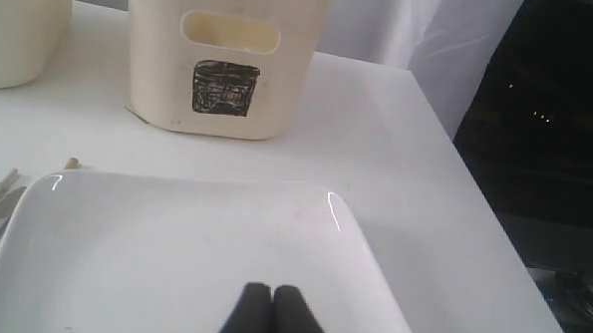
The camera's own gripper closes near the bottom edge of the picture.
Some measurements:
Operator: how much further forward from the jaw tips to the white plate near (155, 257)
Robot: ~20.5 cm
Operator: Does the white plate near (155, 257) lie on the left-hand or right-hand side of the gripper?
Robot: left
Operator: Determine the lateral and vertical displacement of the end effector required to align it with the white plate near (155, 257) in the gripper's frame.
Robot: left: 7.9 cm, down: 9.5 cm
